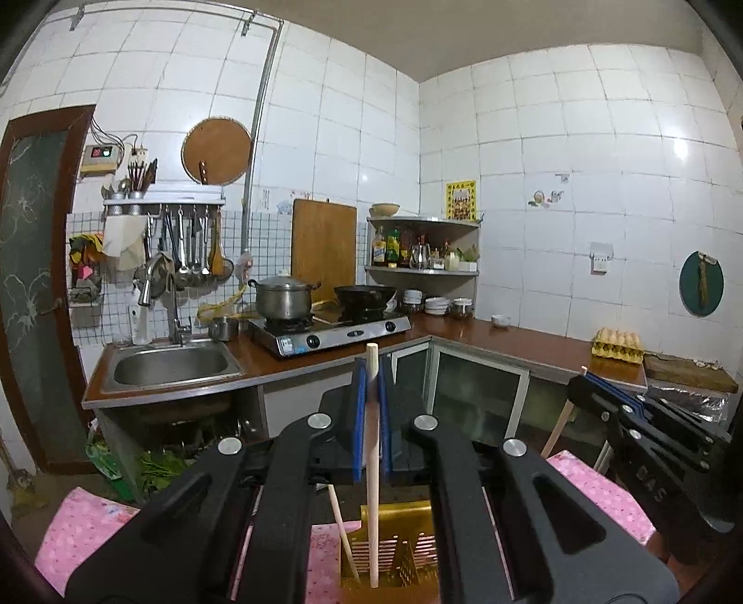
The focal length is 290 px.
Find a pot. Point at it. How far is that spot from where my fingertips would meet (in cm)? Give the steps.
Where the fingertips would meet: pixel (370, 371), depth ≈ 13.1 cm
Pot: pixel (282, 298), depth ≈ 111.1 cm
Forward = object depth − fingertip depth = 111.1 − 13.1 = 98.0 cm
Right of the fingertips ≈ -35.3 cm
Down from the fingertips ≈ -2.3 cm
Distance = √(forward² + right² + down²) = √(98.0² + (-35.3)² + (-2.3)²) = 104.2 cm
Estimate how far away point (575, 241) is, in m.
1.32
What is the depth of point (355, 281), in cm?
181.3
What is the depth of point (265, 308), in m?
1.12
